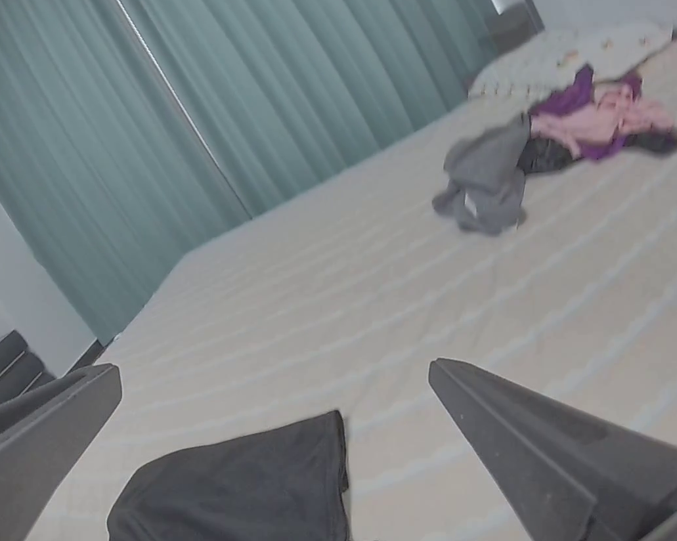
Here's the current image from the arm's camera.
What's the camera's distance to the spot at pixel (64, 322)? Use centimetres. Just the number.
197.0

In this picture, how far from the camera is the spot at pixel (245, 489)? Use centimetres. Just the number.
35.4

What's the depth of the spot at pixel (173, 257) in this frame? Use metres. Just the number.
1.912

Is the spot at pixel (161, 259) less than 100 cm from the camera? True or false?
false

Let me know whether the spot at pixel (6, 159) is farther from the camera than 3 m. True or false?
false

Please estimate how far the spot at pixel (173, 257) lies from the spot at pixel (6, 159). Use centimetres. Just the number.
140.6

